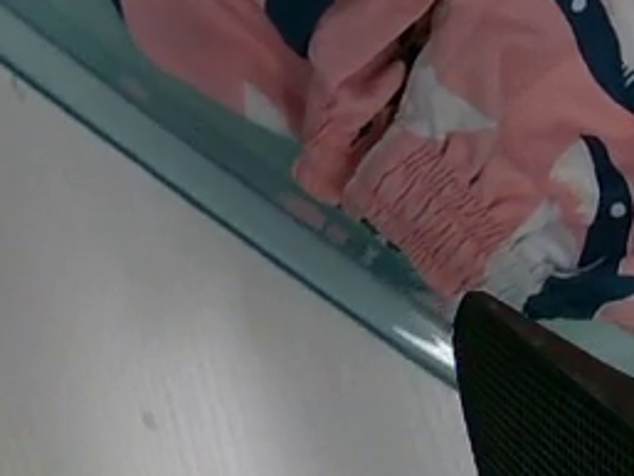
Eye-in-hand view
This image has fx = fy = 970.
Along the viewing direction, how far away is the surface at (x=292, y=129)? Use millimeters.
308
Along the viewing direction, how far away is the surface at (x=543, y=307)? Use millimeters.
284
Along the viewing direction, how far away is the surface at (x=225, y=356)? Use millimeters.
333
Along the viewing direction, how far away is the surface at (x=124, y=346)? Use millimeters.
332
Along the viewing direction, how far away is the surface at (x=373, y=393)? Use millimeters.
336
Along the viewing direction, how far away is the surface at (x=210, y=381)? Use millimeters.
333
